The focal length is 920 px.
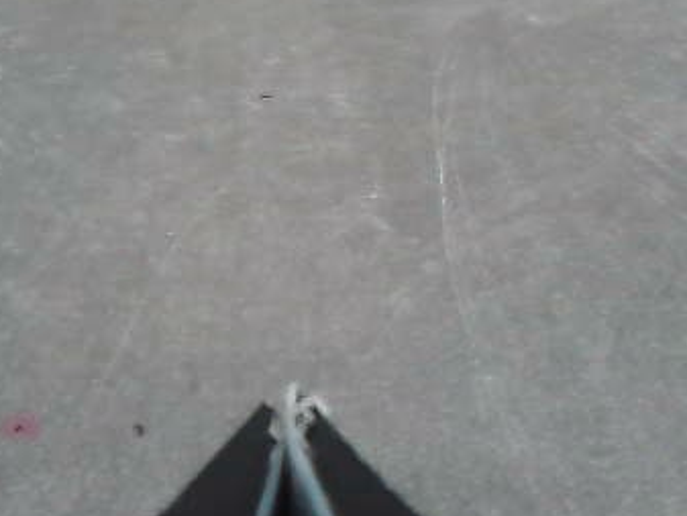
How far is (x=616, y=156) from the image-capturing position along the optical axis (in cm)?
46.9

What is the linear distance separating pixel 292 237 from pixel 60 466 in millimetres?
148

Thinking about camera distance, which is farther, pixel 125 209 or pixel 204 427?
pixel 125 209

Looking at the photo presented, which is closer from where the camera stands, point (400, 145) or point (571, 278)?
point (571, 278)

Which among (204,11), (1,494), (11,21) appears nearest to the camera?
(1,494)

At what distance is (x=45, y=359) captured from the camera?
0.31m

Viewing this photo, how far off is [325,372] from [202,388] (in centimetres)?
4.3

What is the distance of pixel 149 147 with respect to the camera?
44.2cm

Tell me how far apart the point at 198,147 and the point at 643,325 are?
8.66 inches

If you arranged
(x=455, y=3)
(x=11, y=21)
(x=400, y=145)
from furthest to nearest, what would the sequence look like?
(x=455, y=3) > (x=11, y=21) > (x=400, y=145)

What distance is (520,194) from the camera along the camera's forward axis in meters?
0.43

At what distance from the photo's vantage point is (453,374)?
1.064 ft

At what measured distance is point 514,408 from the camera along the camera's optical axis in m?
0.31

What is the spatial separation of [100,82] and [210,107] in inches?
2.62

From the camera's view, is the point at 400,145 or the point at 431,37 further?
the point at 431,37

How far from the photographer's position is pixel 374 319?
0.35 metres

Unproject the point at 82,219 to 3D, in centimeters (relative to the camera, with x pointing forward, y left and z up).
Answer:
(38.6, 11.1, 1.7)

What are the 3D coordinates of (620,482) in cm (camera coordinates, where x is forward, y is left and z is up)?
(29.0, -8.5, -6.9)

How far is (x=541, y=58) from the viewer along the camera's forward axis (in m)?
0.57

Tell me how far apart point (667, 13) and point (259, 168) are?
1.215 feet

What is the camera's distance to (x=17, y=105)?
46.9 centimetres

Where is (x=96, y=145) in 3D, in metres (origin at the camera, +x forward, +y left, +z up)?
(0.440, 0.120, 0.055)

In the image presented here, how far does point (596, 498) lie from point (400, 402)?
67 millimetres
